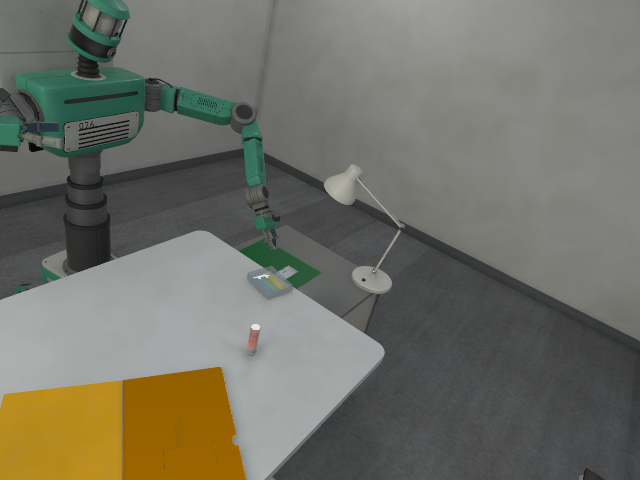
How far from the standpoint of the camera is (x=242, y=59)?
3758mm

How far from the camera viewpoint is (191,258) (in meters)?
1.454

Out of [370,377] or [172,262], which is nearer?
[172,262]

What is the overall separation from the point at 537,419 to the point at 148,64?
10.548ft

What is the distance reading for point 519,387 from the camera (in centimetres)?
237.5

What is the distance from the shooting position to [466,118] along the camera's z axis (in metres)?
3.098

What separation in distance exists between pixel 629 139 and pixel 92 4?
2.783 meters

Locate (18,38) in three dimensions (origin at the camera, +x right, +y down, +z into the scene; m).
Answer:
(-0.908, -0.607, 1.345)

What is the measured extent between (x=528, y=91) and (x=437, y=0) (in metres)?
0.863

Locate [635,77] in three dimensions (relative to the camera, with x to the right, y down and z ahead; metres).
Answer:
(1.763, -0.908, 2.496)

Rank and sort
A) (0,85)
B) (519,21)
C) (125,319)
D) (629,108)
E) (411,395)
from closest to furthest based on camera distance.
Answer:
1. (125,319)
2. (0,85)
3. (411,395)
4. (629,108)
5. (519,21)

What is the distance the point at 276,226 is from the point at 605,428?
2295mm

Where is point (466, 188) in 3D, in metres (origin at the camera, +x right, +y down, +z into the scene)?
(1.064, -0.374, 3.244)

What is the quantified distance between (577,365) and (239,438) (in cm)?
242.2

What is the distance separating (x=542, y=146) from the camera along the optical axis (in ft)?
9.423

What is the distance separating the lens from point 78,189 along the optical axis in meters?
1.615

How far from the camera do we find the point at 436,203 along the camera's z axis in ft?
11.205

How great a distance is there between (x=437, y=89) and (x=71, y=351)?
112.78 inches

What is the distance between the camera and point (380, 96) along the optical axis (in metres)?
3.424

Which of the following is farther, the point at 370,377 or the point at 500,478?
the point at 370,377

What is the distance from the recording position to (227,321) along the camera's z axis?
1241 mm

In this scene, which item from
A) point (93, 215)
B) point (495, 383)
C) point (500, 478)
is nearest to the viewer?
point (93, 215)

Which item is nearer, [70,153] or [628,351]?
[70,153]
